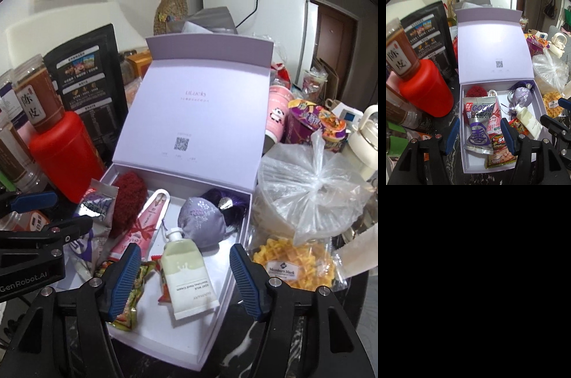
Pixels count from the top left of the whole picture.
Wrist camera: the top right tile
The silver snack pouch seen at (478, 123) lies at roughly 6 in from the camera.
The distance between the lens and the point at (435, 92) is 7 in.
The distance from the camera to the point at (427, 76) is 5 in.
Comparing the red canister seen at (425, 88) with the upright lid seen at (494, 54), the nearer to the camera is the red canister.
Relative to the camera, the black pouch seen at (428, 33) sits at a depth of 6 in.
